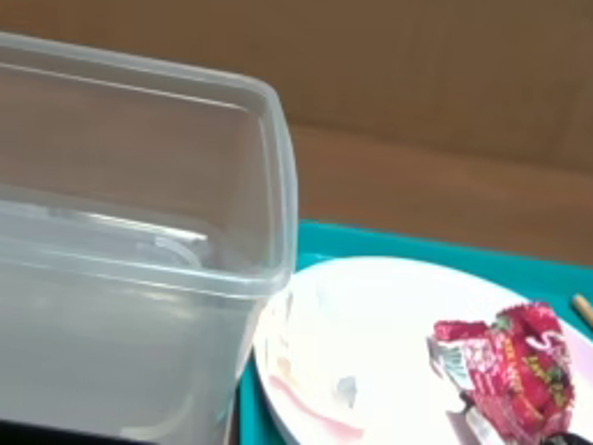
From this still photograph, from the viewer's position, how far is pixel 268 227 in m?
0.284

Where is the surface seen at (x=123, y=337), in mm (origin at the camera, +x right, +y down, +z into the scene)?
(-60, 40, 255)

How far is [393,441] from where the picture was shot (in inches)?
13.22

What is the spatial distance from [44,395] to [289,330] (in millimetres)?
132

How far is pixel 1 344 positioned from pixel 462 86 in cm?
46.6

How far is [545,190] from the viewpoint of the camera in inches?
24.75

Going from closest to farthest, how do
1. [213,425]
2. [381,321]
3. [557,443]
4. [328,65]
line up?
[557,443] → [213,425] → [381,321] → [328,65]

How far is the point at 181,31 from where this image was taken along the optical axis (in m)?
0.583

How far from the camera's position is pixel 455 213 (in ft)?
1.822

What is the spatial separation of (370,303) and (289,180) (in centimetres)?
12.2

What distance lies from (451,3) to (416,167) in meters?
0.127

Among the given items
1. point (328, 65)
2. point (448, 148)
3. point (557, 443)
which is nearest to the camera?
point (557, 443)

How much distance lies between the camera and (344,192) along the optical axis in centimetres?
54.3

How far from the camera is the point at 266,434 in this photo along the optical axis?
322 mm

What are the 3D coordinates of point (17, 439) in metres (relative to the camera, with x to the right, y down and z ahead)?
(-0.093, 0.073, 0.241)

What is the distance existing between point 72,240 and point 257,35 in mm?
264

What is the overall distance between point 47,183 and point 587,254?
36.5 cm

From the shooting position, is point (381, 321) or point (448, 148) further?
point (448, 148)

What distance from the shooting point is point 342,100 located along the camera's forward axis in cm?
62.6

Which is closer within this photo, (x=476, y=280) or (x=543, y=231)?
(x=476, y=280)

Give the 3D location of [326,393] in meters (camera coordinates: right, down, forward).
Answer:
(0.012, 0.077, 0.349)

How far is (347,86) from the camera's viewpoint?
0.620 m
